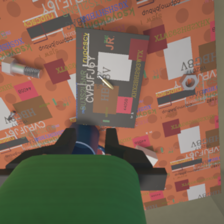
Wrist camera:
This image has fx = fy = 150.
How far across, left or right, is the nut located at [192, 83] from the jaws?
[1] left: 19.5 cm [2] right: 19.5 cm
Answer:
2
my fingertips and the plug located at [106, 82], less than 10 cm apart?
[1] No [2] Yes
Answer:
1
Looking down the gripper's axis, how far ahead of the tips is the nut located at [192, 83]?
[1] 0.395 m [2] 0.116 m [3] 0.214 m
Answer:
3
